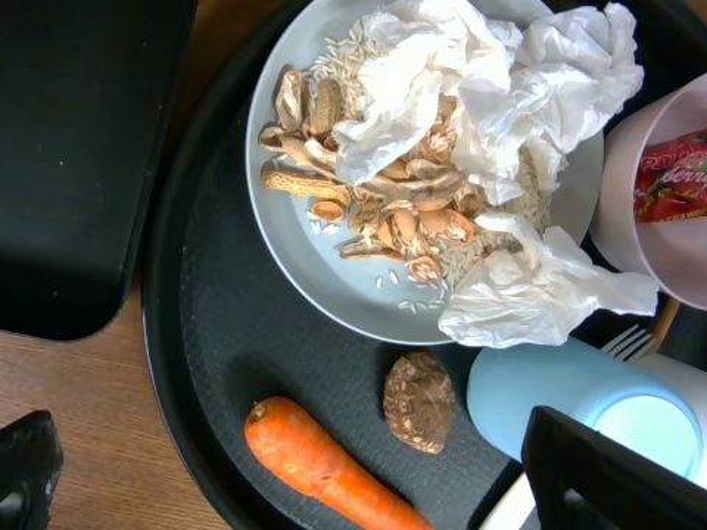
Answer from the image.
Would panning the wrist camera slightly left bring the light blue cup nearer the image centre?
No
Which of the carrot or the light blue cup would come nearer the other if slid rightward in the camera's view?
The carrot
